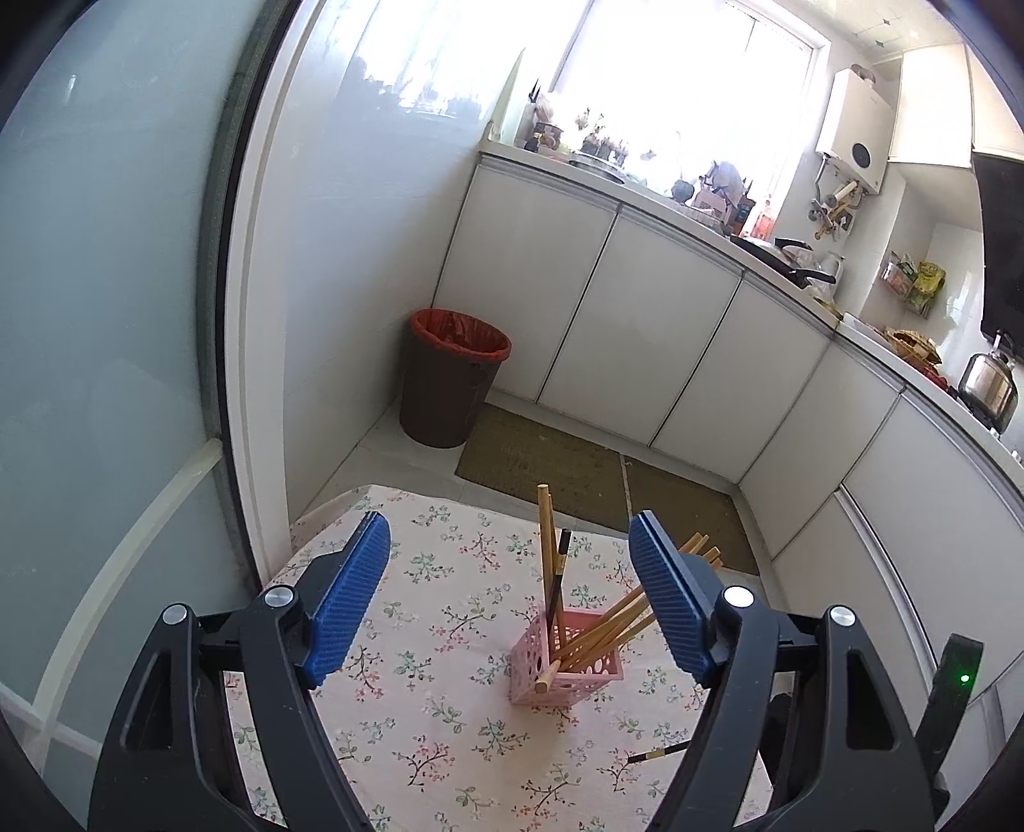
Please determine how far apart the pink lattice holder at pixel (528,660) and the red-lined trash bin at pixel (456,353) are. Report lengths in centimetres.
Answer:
Estimated: 66 cm.
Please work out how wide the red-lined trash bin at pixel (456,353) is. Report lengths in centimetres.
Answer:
21 cm
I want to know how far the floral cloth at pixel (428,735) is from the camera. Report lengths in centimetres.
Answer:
It's 27 cm away.
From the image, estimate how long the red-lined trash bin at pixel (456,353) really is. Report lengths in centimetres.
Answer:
Around 36 cm long.
